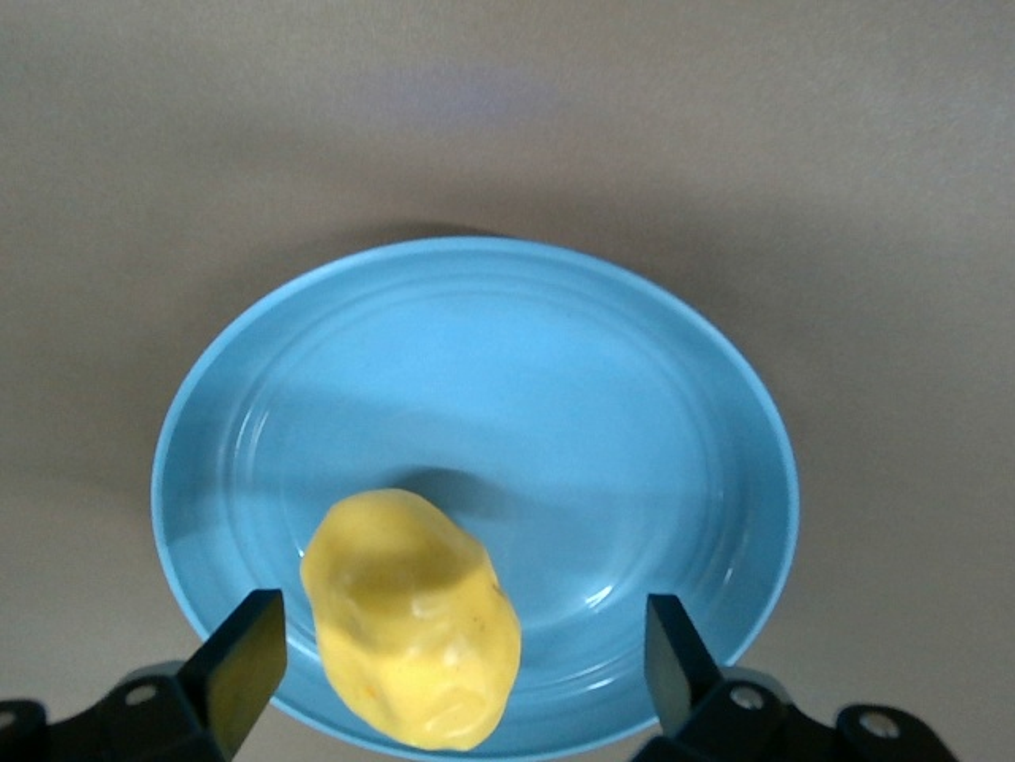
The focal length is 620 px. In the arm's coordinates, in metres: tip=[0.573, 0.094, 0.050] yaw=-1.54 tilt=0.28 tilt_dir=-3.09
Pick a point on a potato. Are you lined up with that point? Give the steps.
Potato: at (417, 634)
Going straight down, the gripper lands at: (472, 580)
Gap right in the image ≈ -0.014 m
Gap up in the image ≈ -0.007 m
Image right, in the arm's axes = (cos(yaw), sin(yaw)) = (cos(-1.54), sin(-1.54)) = (0.031, -1.000)
Image up, in the arm's axes = (-sin(yaw), cos(yaw)) = (1.000, 0.031)
Move = gap right · image right + gap up · image up = -0.014 · (0.031, -1.000) + (-0.007) · (1.000, 0.031) = (-0.007, 0.014) m
Target = tip + move = (0.573, 0.094) + (-0.007, 0.014) = (0.566, 0.108) m
Distance to move = √((-0.007)² + 0.014²) = 0.016 m
Lined up (within 0.02 m)? 0.016 < 0.02, so yes
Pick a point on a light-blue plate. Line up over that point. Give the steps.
Light-blue plate: at (636, 415)
Going straight down, the gripper lands at: (472, 580)
Gap right in the image ≈ 0.051 m
Gap up in the image ≈ 0.035 m
Image right, in the arm's axes = (cos(yaw), sin(yaw)) = (cos(-1.54), sin(-1.54)) = (0.031, -1.000)
Image up, in the arm's axes = (-sin(yaw), cos(yaw)) = (1.000, 0.031)
Move = gap right · image right + gap up · image up = 0.051 · (0.031, -1.000) + 0.035 · (1.000, 0.031) = (0.037, -0.050) m
Target = tip + move = (0.573, 0.094) + (0.037, -0.050) = (0.610, 0.044) m
Distance to move = √(0.037² + (-0.050)²) = 0.062 m
Lined up before moving (within 0.02 m)? 0.062 ≥ 0.02, so no
